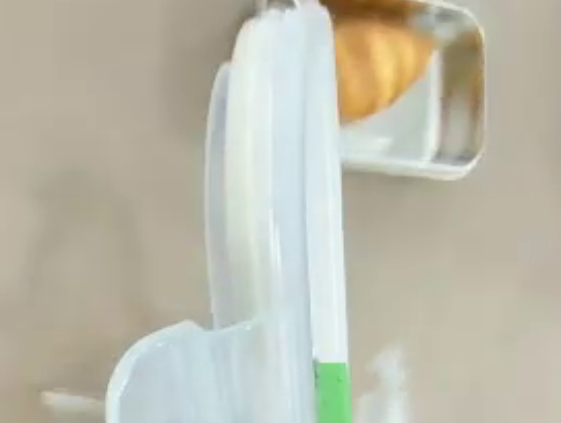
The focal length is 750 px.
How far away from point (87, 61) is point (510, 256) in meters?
0.374

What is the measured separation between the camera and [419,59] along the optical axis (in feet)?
1.813

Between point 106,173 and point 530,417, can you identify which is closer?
point 106,173

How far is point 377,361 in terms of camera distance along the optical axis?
0.570 metres

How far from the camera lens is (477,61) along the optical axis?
561 millimetres

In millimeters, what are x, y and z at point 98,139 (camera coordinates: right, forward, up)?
(-123, 499, 49)

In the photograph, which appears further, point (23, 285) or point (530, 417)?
point (530, 417)

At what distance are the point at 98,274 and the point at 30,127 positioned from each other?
108 mm

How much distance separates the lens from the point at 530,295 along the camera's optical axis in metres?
0.627

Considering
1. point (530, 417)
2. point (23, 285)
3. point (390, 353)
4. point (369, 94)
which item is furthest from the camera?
point (530, 417)

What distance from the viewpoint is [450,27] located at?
0.564 metres

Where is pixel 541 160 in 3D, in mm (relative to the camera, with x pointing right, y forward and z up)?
(229, 636, 46)

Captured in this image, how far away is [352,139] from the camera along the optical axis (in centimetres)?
56.9

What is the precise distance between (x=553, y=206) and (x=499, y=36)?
156mm

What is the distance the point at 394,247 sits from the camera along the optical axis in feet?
1.897

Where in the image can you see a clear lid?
(276, 334)

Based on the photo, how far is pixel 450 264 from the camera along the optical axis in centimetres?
59.6

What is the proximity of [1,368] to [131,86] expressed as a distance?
0.209 meters
